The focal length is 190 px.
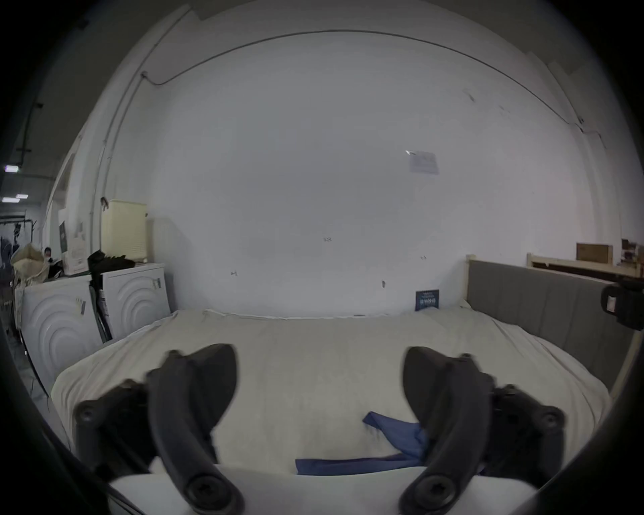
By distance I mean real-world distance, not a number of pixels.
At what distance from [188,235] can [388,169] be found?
1.51 m

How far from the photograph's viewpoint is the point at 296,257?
1172 millimetres

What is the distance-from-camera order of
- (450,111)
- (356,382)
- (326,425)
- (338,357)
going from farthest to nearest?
(450,111) > (338,357) > (356,382) > (326,425)

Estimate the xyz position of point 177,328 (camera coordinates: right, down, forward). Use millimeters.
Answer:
(-787, 378, 799)

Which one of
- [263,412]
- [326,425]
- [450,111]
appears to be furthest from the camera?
[450,111]

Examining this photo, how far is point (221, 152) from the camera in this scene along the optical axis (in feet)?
3.80

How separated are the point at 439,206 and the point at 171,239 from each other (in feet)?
6.67

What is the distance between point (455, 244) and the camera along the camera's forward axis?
3.586 ft

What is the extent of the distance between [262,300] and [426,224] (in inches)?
46.53

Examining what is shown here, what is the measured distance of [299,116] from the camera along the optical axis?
1100 mm

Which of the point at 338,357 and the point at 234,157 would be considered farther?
the point at 234,157

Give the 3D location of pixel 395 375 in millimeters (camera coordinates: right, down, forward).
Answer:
(235, 377, 513)

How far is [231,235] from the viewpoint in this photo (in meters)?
1.20

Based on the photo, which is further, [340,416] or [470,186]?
[470,186]

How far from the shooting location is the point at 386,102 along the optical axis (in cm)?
104.5

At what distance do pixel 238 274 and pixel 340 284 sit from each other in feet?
2.24

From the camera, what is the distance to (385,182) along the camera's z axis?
1.10 meters

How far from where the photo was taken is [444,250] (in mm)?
1103

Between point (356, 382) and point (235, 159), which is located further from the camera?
point (235, 159)

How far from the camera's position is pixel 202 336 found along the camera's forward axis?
0.77 meters

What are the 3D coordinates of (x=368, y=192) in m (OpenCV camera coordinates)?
(0.282, -0.408, 1.116)

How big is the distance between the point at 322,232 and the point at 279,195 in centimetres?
36.2

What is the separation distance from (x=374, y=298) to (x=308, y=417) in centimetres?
87.5
